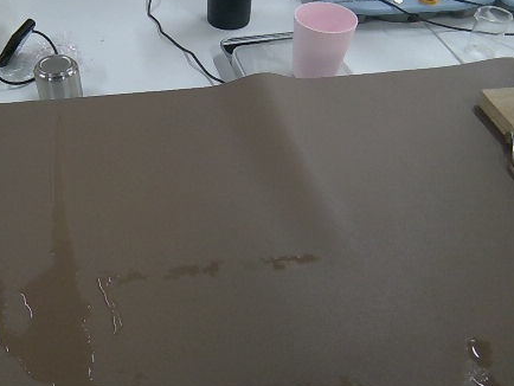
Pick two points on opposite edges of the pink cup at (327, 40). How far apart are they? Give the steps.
Actual size ≈ 6.7 cm
Edge pixels: (293, 40), (349, 40)
Size in pixels = 349 − 293 = 56 px
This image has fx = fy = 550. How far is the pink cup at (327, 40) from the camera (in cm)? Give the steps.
Distance from the camera = focal length × actual size ÷ size in pixels = 550 × 6.7 ÷ 56 = 65.8 cm
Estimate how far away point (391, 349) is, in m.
0.370
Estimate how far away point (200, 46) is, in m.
0.847
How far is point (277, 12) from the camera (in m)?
0.926
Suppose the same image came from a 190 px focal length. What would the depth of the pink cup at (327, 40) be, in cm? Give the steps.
Distance from the camera = focal length × actual size ÷ size in pixels = 190 × 6.7 ÷ 56 = 22.7 cm
